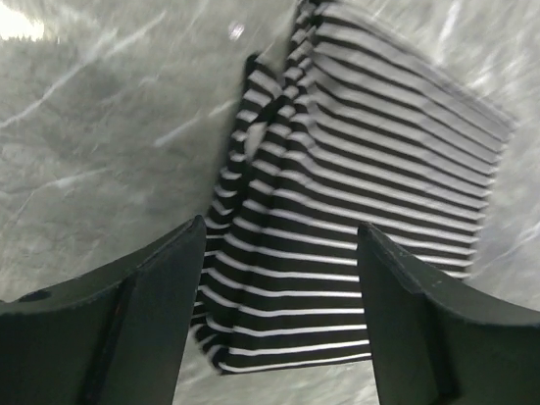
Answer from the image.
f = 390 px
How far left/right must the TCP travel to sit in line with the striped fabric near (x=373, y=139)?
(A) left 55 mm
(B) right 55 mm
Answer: (B)
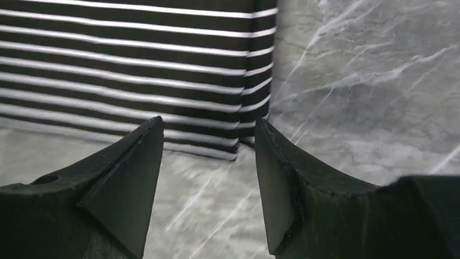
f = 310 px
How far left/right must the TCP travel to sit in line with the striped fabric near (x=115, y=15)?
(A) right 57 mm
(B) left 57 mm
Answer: (B)
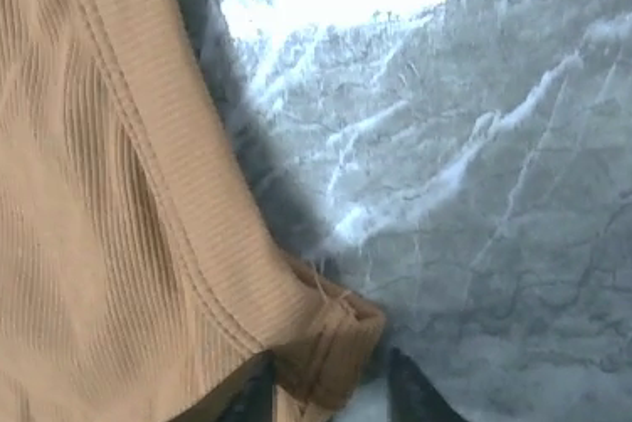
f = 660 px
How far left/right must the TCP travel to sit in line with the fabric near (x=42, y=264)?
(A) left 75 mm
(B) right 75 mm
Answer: (A)
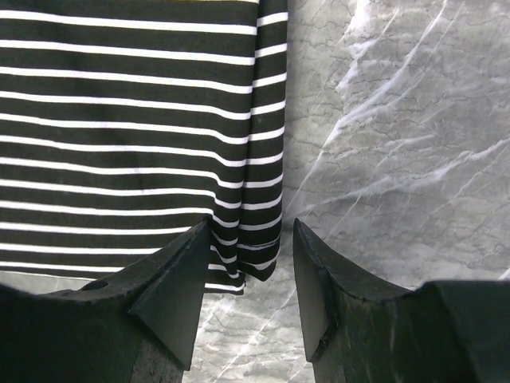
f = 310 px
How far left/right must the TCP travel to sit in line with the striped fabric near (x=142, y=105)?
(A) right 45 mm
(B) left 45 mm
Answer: (B)
